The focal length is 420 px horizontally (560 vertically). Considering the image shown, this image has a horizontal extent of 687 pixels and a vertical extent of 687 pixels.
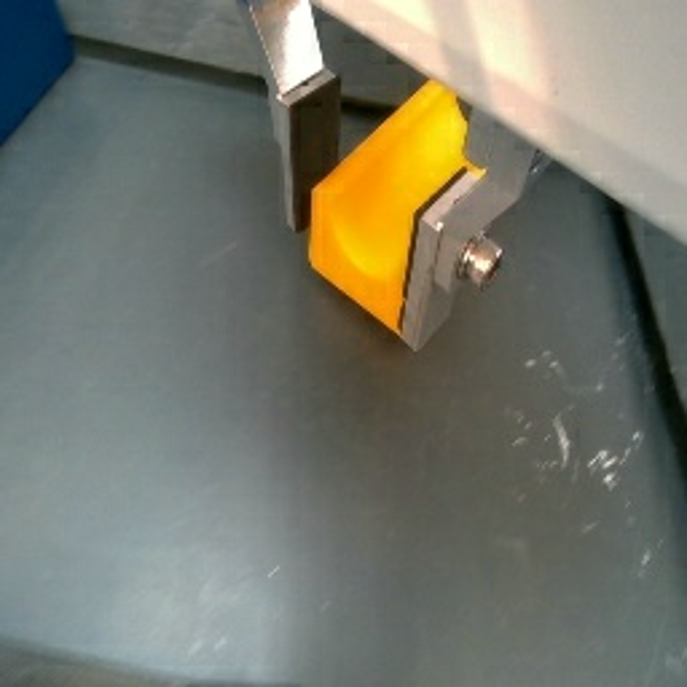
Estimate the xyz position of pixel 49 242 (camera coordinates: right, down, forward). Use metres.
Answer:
(-0.116, -0.032, 0.169)

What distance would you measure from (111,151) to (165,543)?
0.485 feet

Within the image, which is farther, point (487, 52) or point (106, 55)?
point (106, 55)

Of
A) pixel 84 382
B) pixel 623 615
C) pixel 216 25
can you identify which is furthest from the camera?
pixel 216 25

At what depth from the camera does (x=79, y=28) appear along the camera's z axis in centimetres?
22.6

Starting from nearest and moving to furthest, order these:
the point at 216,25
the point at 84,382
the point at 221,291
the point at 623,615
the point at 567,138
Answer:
the point at 567,138
the point at 623,615
the point at 84,382
the point at 221,291
the point at 216,25

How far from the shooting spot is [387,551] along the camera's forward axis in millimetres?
125

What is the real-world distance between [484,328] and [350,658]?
0.104m

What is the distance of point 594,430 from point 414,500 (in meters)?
0.072

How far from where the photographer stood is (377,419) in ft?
0.475

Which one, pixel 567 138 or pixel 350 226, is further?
pixel 350 226

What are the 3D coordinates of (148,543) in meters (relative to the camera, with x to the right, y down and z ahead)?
(-0.054, 0.043, 0.120)

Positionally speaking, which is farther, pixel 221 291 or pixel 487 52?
pixel 221 291

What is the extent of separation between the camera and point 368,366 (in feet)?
0.508

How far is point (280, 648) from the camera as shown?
0.111 meters

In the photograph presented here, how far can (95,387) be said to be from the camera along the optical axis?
14.1cm

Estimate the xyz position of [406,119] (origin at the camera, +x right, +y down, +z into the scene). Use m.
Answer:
(0.031, -0.074, 0.182)

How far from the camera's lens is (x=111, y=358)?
0.483ft

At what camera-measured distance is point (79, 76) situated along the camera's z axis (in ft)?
0.737

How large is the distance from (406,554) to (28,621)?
0.103 meters

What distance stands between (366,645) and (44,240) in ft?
0.549

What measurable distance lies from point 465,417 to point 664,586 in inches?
2.69

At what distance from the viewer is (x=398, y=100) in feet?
0.724
